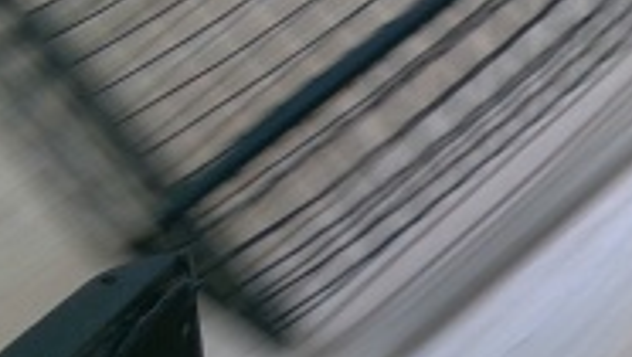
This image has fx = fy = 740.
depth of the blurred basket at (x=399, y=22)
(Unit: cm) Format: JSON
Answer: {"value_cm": 21.6}
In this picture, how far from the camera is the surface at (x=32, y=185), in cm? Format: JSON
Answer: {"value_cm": 22.5}
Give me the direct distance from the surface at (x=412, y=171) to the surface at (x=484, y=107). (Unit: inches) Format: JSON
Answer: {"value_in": 1.0}
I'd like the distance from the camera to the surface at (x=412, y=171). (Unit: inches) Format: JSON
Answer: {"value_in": 7.7}
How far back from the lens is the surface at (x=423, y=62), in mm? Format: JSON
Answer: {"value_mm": 208}
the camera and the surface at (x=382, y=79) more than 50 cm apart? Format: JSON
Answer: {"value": false}
